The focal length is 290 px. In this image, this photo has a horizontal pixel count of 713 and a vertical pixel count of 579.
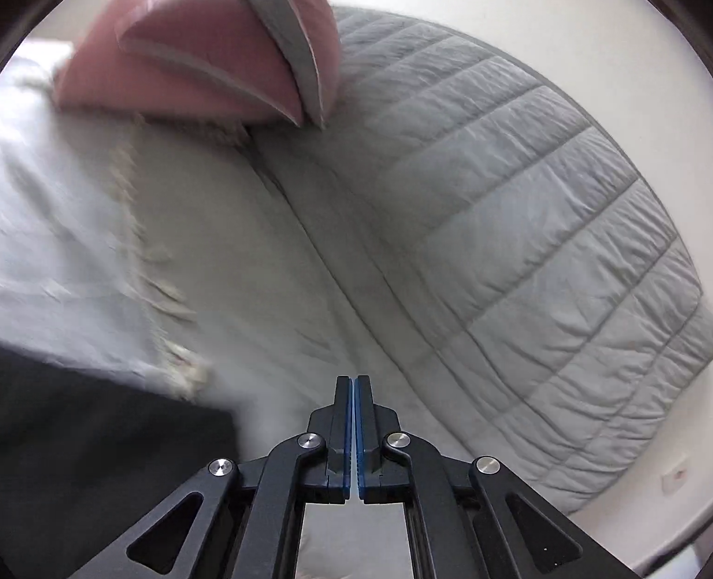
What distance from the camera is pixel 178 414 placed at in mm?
166

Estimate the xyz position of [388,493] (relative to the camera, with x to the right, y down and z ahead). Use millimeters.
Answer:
(8, 52, 60)

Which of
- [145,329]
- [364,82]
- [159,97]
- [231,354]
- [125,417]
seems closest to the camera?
[125,417]

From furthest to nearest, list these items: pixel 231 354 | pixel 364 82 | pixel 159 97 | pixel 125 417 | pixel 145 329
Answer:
pixel 364 82, pixel 159 97, pixel 231 354, pixel 145 329, pixel 125 417

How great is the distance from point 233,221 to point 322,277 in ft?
0.52

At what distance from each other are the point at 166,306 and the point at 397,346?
330 millimetres

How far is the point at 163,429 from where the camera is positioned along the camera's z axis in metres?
0.15

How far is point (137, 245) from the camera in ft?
0.74

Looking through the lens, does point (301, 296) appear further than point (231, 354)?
Yes

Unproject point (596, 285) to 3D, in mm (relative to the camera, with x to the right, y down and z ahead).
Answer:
(379, -13, 335)

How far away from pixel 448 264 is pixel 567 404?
0.31 meters

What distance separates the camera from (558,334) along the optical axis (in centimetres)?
35.9

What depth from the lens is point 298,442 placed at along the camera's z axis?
0.07 m

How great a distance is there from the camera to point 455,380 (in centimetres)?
41.4

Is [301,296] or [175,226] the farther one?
[301,296]

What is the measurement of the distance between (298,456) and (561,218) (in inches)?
19.10

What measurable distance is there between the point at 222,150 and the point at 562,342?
71.7cm

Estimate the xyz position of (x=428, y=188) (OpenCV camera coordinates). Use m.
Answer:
(0.122, -0.172, 0.456)

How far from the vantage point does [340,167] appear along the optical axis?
0.52m

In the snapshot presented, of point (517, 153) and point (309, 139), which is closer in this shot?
point (517, 153)

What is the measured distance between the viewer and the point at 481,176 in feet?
1.39

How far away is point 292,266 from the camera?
0.40m

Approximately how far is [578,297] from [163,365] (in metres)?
0.53
